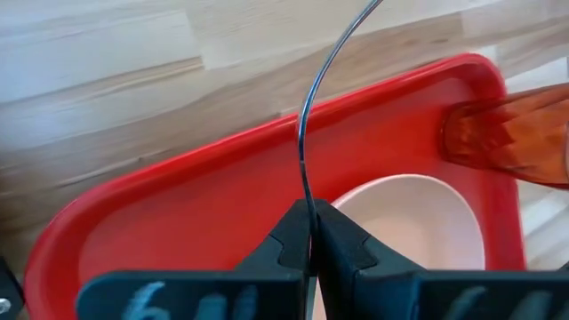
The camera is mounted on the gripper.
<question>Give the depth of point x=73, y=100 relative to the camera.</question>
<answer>Estimated at 183 millimetres.</answer>
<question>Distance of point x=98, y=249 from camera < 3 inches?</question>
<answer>no</answer>
